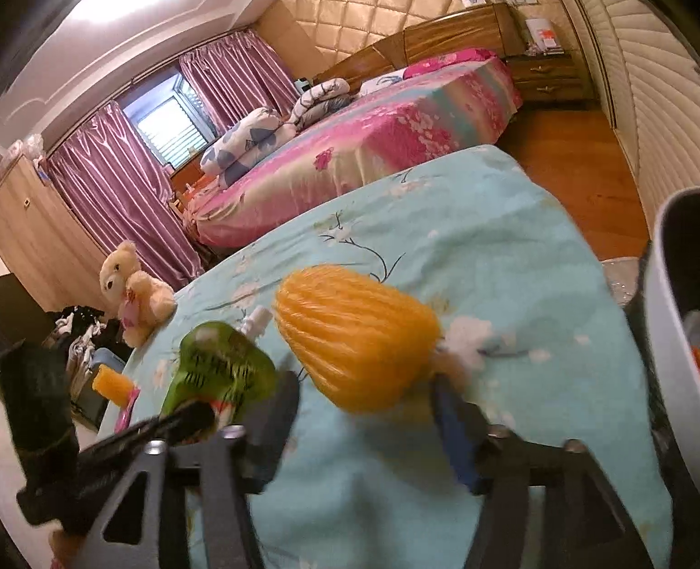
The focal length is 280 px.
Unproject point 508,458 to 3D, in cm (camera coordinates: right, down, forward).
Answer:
(4.3, 4.7, 5.8)

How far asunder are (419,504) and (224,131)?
9.678 ft

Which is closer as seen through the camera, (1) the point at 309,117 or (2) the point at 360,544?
(2) the point at 360,544

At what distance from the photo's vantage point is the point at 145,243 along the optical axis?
6.407 feet

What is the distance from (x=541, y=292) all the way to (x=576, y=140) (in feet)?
4.989

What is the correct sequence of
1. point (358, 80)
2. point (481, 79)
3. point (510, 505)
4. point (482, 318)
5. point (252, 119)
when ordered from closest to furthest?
1. point (510, 505)
2. point (482, 318)
3. point (481, 79)
4. point (252, 119)
5. point (358, 80)

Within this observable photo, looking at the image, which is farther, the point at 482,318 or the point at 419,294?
the point at 419,294

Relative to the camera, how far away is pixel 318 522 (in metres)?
0.105

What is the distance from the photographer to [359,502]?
0.104 metres

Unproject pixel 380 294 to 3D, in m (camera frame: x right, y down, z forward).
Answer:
(0.014, 0.004, 0.126)

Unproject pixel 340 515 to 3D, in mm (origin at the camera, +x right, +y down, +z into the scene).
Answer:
(-6, 110, 103)

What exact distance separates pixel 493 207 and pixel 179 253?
2.547m

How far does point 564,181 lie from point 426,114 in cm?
62.9

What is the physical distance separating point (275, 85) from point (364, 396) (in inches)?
132.35

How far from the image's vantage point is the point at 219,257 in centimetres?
186.0

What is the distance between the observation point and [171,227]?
2081 mm

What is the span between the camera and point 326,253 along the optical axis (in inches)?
11.39

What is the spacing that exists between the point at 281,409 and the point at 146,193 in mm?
2655

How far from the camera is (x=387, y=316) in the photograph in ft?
0.372

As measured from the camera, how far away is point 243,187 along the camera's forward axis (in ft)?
3.811

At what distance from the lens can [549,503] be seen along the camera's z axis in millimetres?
46

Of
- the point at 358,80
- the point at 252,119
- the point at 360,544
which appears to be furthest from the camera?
the point at 358,80

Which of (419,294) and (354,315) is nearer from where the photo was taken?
(354,315)
